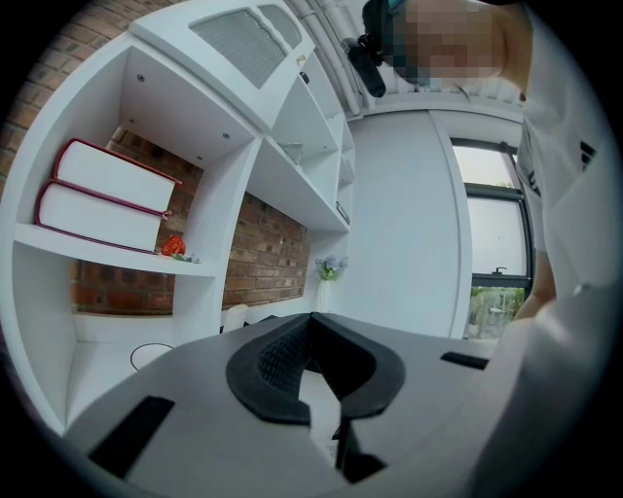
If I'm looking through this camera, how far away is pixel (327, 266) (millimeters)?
The camera is 749 mm from pixel (327, 266).
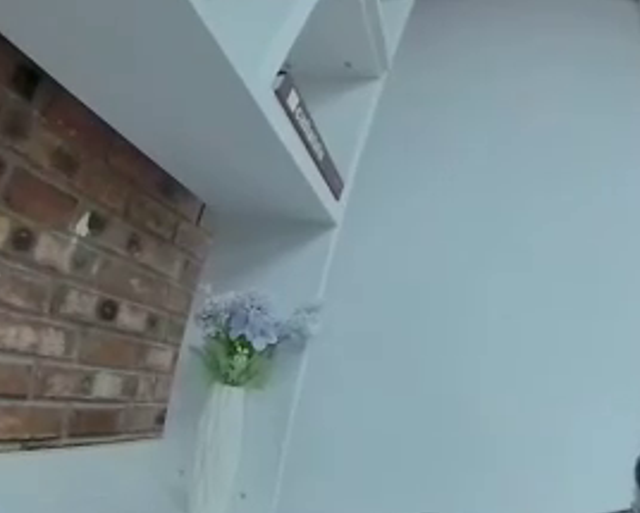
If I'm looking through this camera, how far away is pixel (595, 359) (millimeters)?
The camera is 646 mm from pixel (595, 359).
